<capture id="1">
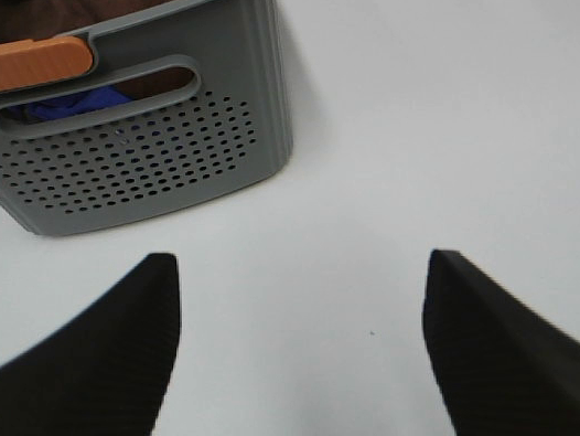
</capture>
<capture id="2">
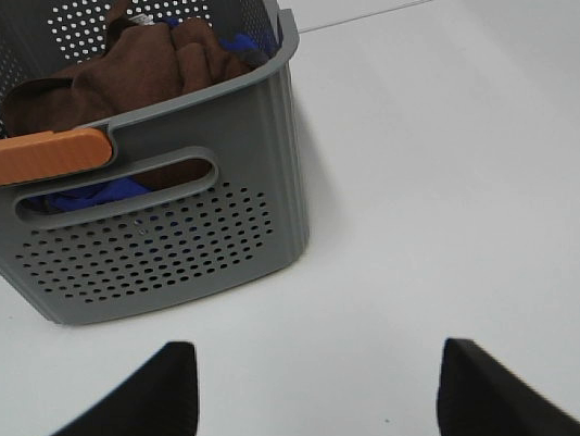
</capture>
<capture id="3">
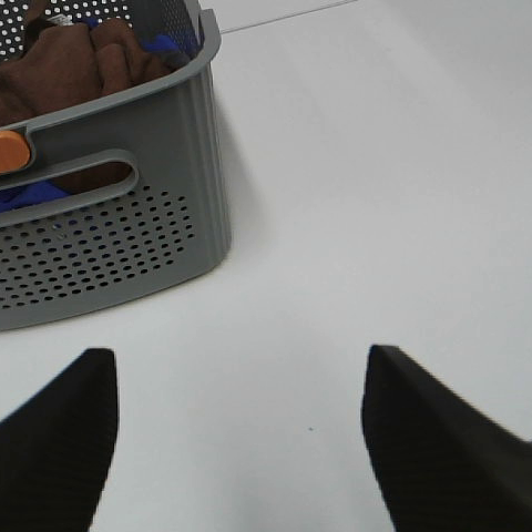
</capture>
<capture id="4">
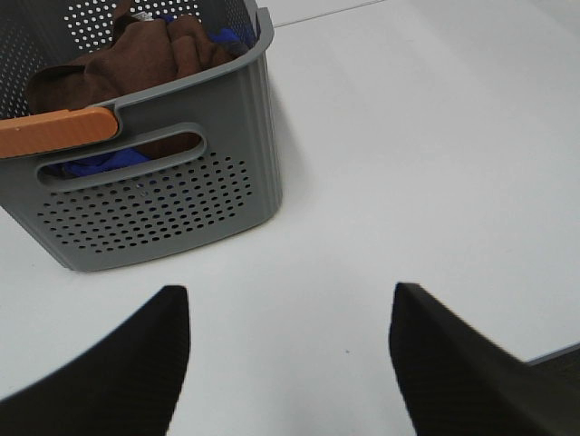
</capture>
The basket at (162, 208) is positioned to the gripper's left.
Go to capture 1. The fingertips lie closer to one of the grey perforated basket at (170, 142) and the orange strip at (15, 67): the orange strip.
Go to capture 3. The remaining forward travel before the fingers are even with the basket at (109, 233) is 25 cm.
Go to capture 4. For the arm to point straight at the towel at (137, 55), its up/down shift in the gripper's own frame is 5 cm up.
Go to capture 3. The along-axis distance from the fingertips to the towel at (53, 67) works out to 34 cm.
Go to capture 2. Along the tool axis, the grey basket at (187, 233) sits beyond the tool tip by 25 cm.
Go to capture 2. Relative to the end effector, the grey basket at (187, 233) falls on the left.
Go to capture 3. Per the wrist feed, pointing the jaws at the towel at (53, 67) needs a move up.
